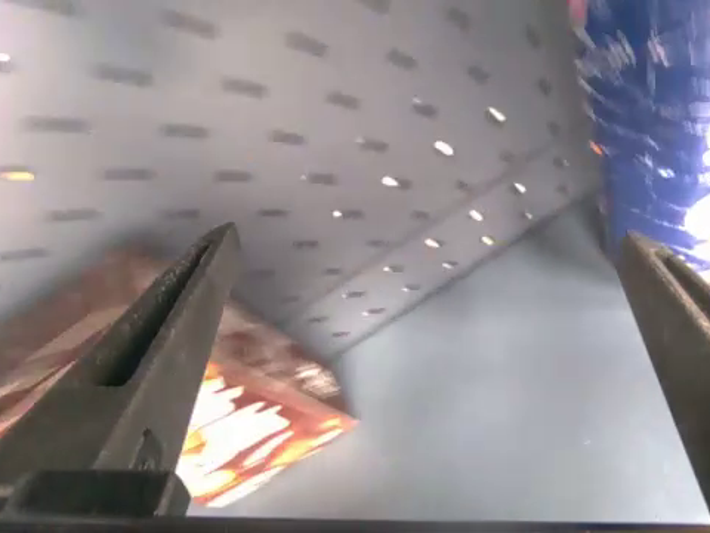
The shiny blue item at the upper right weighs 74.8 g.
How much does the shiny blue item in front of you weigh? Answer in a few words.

74.8 g

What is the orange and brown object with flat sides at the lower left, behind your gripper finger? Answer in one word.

Box

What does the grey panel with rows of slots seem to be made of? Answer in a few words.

Perforated metal

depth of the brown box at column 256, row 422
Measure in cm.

21.9 cm

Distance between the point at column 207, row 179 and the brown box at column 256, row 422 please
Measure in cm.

10.9 cm

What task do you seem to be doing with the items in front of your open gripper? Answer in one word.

Picking

